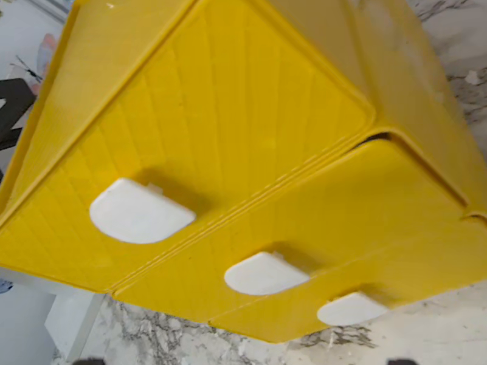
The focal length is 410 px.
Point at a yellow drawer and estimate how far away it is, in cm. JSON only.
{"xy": [368, 225], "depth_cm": 18.0}
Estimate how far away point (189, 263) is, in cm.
20.8
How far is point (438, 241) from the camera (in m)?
0.192
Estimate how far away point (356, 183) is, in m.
0.156
